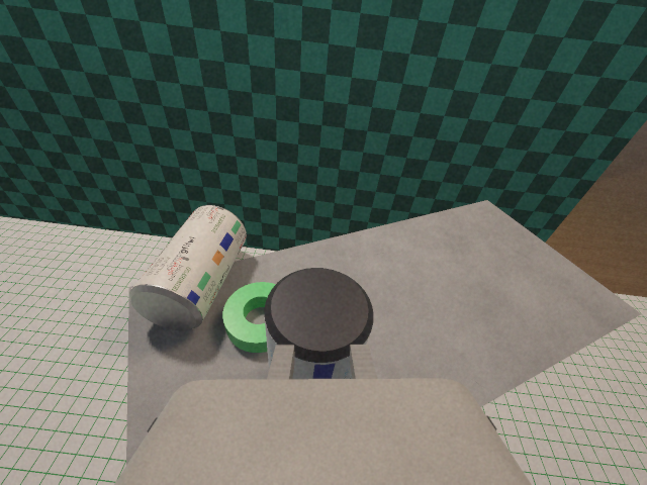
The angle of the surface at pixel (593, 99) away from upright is 0 deg.
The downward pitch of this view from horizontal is 43 deg.
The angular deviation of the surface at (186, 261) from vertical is 73 deg.
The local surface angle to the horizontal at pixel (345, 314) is 0 deg.
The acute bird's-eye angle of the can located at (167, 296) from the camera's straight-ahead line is 5 deg.
